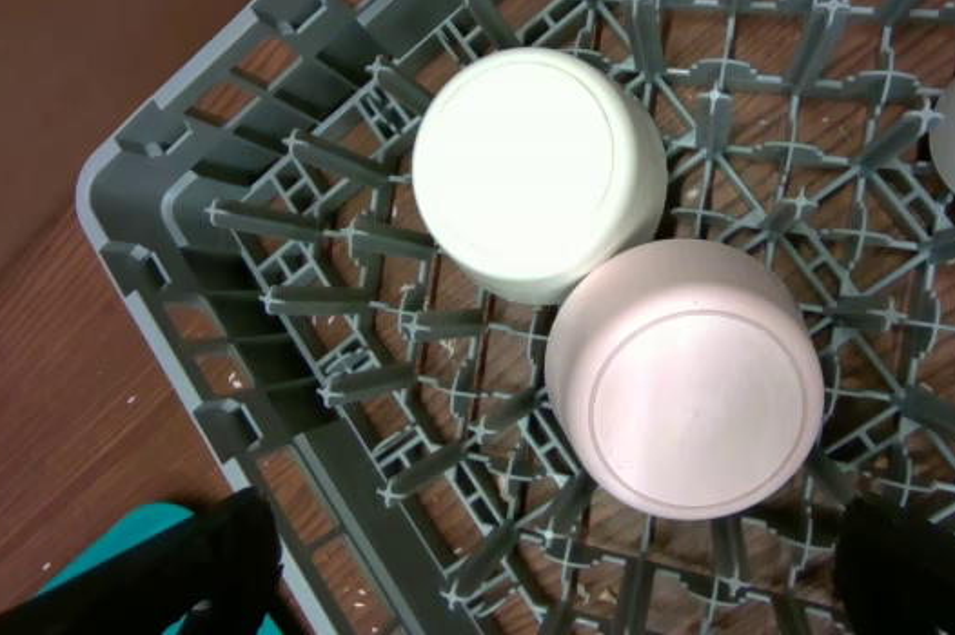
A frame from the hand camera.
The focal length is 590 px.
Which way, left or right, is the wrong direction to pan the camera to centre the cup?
left
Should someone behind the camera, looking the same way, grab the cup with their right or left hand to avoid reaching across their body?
right
